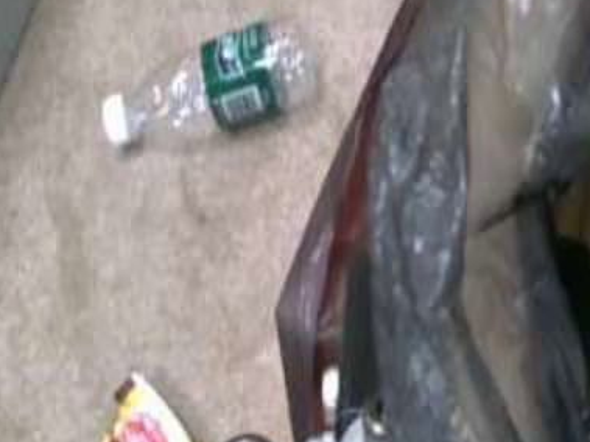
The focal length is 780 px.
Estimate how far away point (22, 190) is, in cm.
71.4
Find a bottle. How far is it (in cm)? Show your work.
Location: (249, 75)
Edges: (105, 133), (307, 52)
Span in the image = √((307 − 105)² + (133 − 52)²) = 218 px
Physical span ≈ 19.0 cm
Distance from the camera = focal length × physical span ÷ span in the image = 780 × 19.0 ÷ 218 = 68.0 cm
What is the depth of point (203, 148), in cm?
70.9
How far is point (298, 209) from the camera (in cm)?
66.2
